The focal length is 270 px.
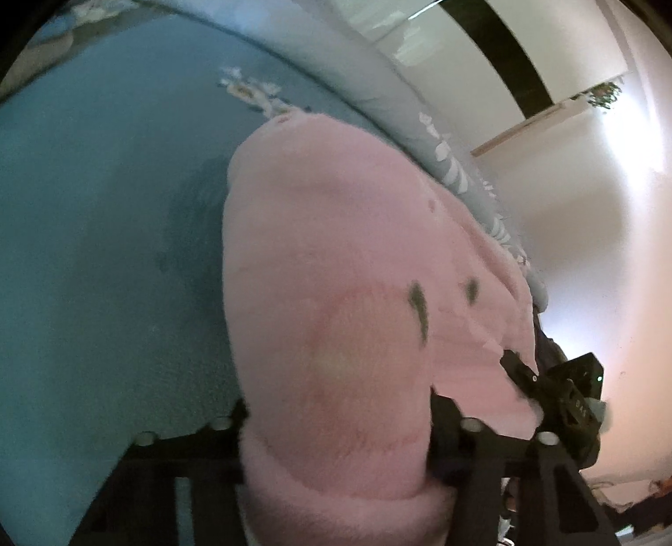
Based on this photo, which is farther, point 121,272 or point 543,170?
point 543,170

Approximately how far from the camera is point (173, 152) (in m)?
0.150

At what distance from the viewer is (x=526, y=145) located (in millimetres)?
2289

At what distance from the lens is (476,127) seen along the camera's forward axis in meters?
1.493

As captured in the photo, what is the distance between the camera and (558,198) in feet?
6.119

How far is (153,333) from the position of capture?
10.2cm

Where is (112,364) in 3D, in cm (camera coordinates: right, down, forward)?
(-9.7, 3.6, 8.2)

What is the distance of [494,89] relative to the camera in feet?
4.023

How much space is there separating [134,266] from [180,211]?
0.149 ft

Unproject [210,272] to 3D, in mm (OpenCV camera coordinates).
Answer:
(-68, -2, 137)

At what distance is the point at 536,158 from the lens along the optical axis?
220.1 cm

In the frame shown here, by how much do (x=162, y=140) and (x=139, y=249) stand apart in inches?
3.63

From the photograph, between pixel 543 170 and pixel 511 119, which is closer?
pixel 511 119

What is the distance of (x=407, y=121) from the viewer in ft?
1.416

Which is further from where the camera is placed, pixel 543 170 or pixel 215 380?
pixel 543 170

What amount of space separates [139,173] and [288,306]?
14.3 cm

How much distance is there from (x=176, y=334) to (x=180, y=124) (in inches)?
6.40
